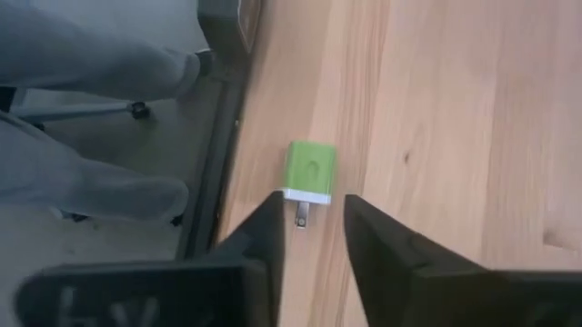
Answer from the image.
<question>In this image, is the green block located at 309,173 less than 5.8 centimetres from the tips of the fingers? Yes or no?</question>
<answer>No</answer>
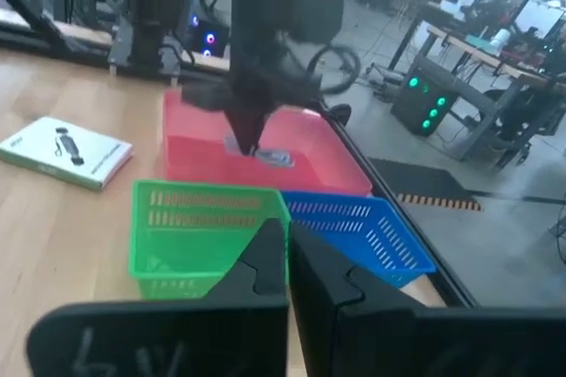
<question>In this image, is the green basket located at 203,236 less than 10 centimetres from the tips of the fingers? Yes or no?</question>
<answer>No</answer>
